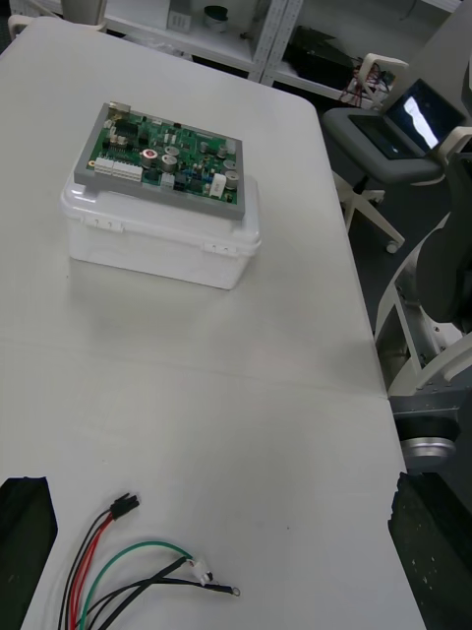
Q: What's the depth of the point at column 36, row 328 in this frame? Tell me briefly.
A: Looks like 449 millimeters.
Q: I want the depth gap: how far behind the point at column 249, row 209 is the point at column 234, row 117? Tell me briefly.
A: Just about 372 millimeters.
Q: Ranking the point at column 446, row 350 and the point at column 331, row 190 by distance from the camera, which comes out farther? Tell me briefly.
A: Probably the point at column 331, row 190.
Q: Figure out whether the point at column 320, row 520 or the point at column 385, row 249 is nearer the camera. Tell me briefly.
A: The point at column 320, row 520 sits closer.
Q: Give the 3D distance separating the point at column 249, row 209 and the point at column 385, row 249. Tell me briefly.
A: My estimate is 1588 millimeters.
